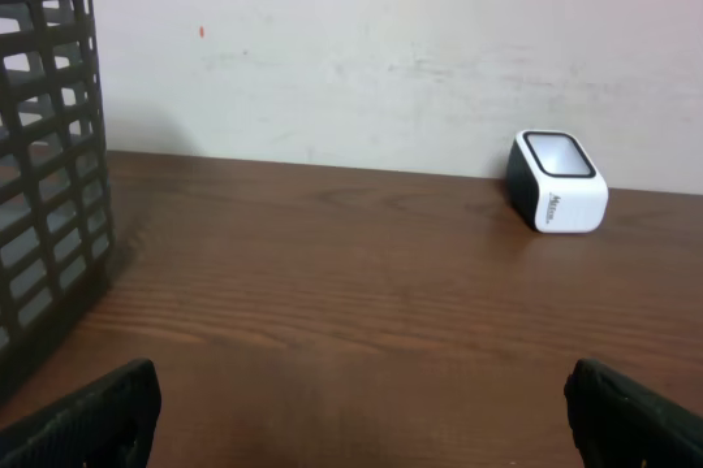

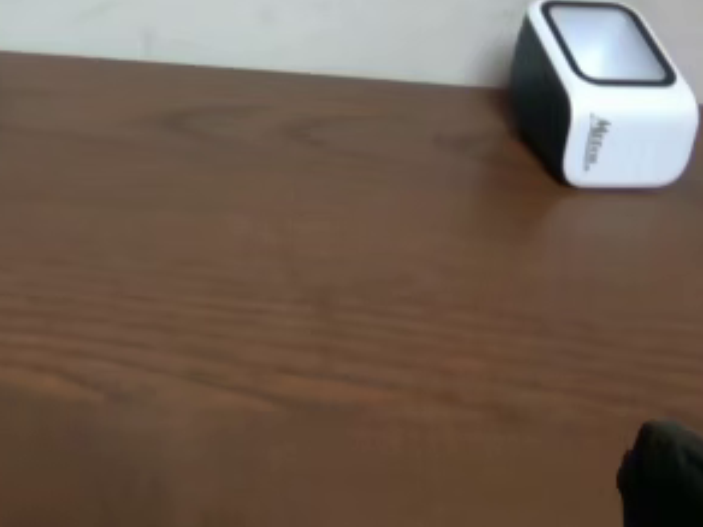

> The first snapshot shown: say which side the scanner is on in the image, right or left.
right
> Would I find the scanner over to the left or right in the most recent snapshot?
right
